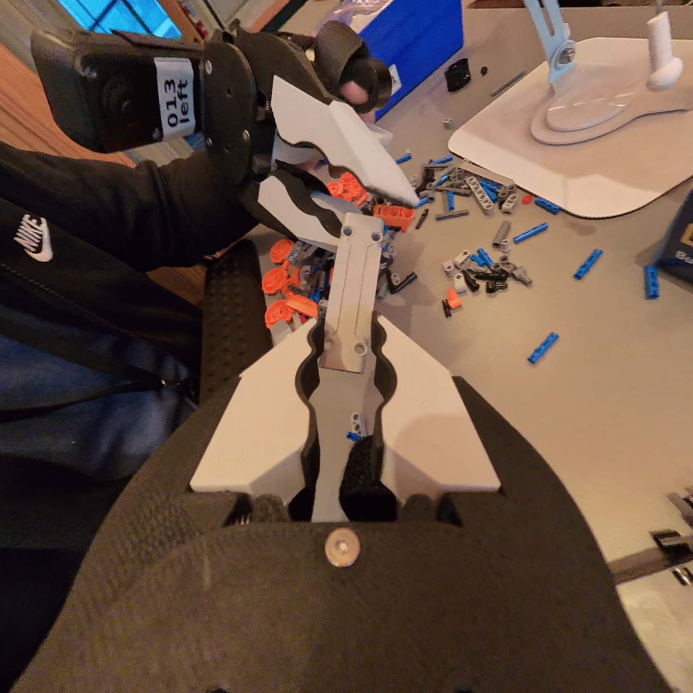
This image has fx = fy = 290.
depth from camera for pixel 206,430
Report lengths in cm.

Maybe 7.5 cm.

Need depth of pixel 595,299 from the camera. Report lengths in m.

It's roughly 0.188 m from the lens.

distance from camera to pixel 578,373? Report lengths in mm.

Estimated at 174 mm.

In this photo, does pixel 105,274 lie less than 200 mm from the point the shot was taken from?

no

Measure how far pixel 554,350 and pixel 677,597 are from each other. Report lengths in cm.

approx 12.1 cm

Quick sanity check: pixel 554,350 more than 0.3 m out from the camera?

no

